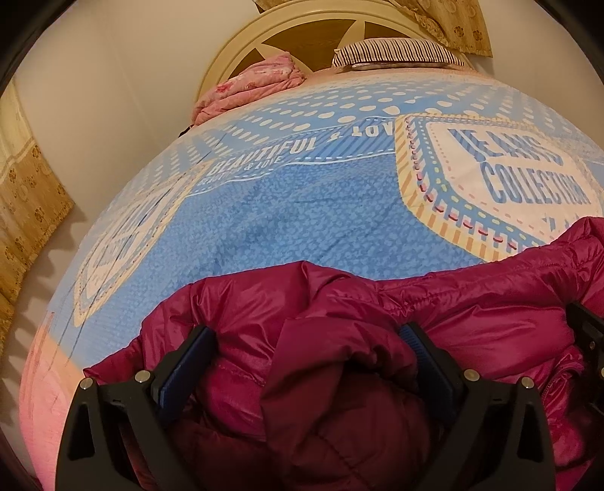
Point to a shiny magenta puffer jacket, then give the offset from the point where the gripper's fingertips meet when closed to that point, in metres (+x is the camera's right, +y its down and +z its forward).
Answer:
(332, 340), offset (0.009, -0.008, -0.057)

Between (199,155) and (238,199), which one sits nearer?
(238,199)

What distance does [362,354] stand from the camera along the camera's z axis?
0.072m

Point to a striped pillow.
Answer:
[396, 51]

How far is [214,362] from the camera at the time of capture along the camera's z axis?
3.74 inches

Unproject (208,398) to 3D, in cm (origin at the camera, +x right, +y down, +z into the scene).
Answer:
(-4.2, 6.0, 8.2)

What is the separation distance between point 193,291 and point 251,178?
0.580ft

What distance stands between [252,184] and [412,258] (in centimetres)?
18.6

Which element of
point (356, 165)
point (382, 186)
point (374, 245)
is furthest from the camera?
point (356, 165)

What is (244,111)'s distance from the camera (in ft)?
2.212

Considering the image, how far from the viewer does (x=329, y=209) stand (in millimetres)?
178

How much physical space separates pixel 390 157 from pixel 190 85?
1.747 m

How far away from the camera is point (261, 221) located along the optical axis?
191 mm

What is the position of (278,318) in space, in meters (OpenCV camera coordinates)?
(-0.011, 0.025, 0.097)

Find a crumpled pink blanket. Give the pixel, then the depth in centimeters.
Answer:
(253, 87), 81.4 centimeters

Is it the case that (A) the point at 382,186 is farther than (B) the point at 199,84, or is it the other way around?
(B) the point at 199,84

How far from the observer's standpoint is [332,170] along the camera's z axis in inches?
8.50

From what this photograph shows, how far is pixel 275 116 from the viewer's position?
458 millimetres

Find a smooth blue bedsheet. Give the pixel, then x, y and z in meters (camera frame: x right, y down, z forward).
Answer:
(302, 211), at (-0.002, -0.040, 0.185)

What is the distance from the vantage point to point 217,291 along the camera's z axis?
4.42 inches

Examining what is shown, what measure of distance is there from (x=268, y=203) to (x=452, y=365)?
188mm
